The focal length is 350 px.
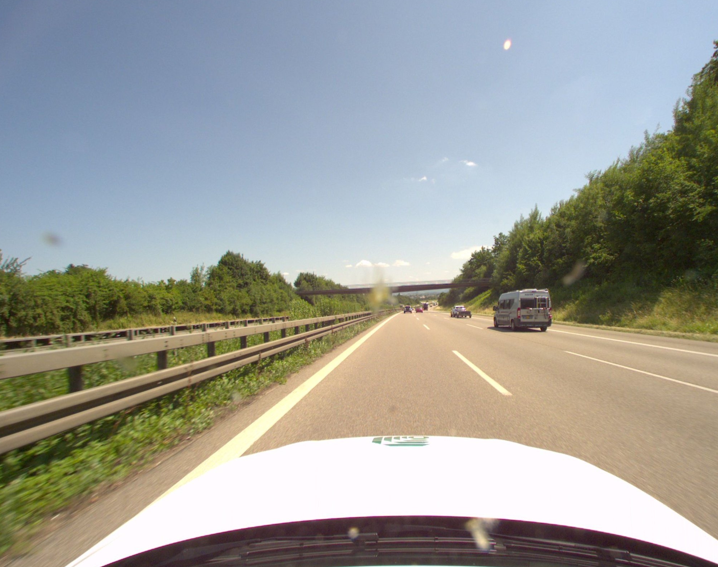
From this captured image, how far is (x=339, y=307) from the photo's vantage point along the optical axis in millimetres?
19220

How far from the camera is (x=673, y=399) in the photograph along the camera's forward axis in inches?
190

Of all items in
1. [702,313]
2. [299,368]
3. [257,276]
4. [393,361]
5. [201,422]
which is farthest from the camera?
[257,276]

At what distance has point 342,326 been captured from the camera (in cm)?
1582

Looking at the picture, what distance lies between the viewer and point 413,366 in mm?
8581

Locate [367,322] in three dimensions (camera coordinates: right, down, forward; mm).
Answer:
(842, 3301, 29027)

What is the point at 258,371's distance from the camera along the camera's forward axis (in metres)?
7.89

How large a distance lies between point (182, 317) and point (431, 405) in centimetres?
4416

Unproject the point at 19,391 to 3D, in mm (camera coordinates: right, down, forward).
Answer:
(-4121, 1328, 4693)

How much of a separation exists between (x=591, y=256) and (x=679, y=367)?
33.3 m

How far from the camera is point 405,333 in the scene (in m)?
19.0

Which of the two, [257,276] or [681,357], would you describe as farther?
[257,276]

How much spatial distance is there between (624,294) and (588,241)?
11.2 meters

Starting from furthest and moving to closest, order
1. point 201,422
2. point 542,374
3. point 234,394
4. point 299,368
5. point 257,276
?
point 257,276, point 299,368, point 542,374, point 234,394, point 201,422

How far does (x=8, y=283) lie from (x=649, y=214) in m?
45.7

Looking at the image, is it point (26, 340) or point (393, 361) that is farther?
point (393, 361)

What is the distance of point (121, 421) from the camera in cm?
429

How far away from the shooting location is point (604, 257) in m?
32.4

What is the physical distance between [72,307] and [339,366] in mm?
28739

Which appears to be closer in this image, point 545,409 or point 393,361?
point 545,409

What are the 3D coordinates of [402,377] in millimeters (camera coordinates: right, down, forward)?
(967, 1979, 7273)

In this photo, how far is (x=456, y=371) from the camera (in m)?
7.70

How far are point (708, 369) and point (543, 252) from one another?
166 ft
